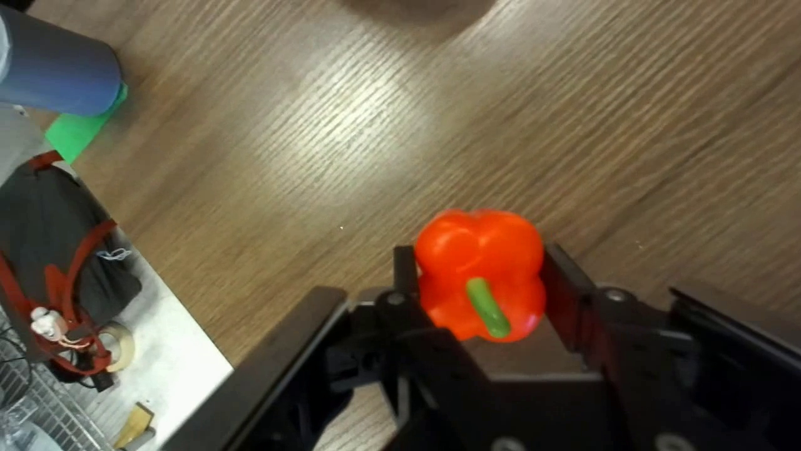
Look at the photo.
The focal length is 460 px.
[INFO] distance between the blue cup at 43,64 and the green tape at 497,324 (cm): 22.6
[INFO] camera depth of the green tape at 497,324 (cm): 14.4
